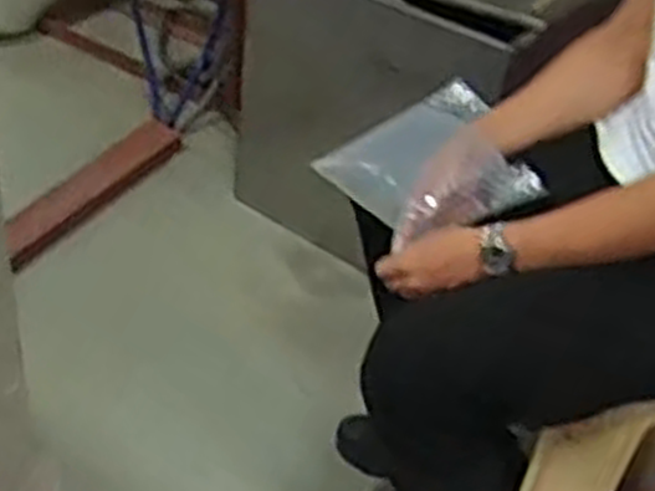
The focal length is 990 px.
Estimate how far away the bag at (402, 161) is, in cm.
125.4
